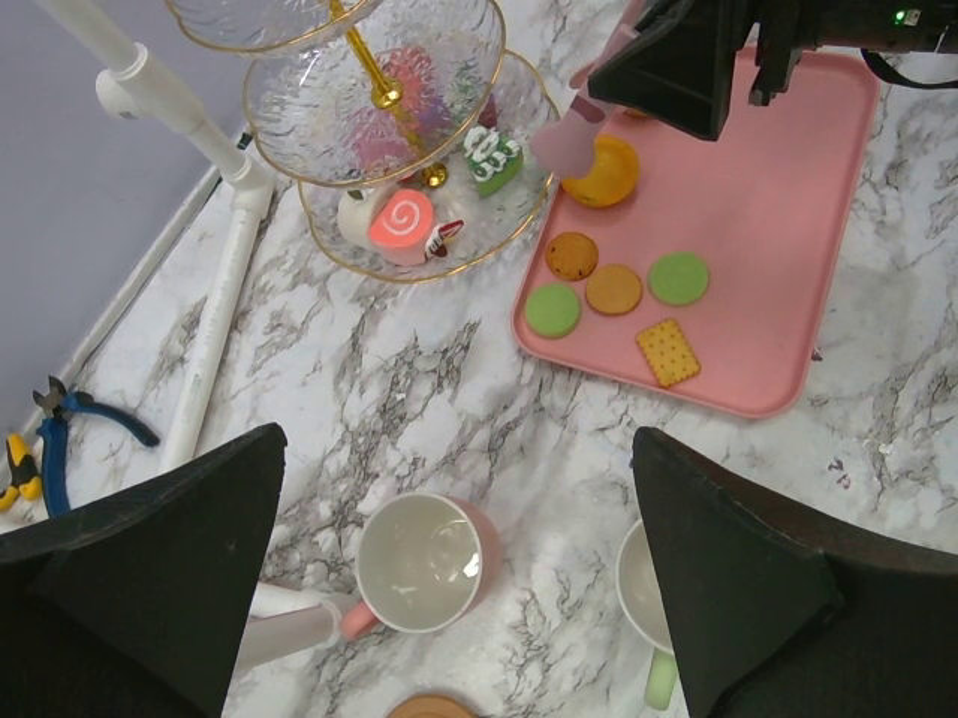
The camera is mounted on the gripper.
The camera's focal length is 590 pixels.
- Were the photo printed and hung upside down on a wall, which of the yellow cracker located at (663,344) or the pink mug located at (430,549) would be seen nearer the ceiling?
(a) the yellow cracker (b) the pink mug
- (b)
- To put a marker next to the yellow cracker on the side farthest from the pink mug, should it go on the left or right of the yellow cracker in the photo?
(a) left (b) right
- (b)
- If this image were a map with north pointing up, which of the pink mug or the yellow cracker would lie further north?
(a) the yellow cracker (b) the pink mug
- (a)
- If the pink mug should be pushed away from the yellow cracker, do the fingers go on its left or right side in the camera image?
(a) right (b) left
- (a)
